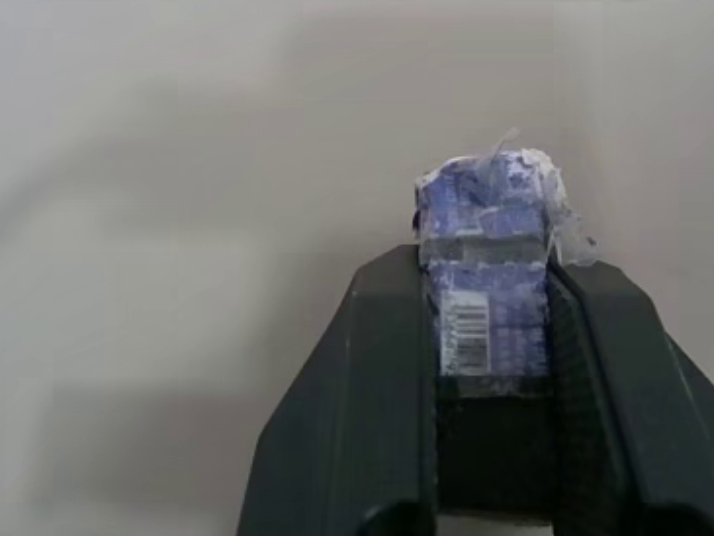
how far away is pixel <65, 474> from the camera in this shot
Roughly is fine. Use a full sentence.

The distance from the camera to pixel <65, 474> is 11 centimetres.

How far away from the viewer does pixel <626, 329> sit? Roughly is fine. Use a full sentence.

The distance from the camera to pixel <626, 329> comes out to 7 centimetres.

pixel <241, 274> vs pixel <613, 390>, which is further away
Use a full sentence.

Checking pixel <241, 274> against pixel <613, 390>, the farther from the camera turns out to be pixel <241, 274>.

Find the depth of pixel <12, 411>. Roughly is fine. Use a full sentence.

The estimated depth of pixel <12, 411> from the camera is 12 centimetres.

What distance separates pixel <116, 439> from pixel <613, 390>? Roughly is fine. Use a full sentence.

distance from pixel <116, 439> to pixel <613, 390> is roughly 7 centimetres

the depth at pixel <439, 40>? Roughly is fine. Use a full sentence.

The distance from the camera to pixel <439, 40> is 13 centimetres.

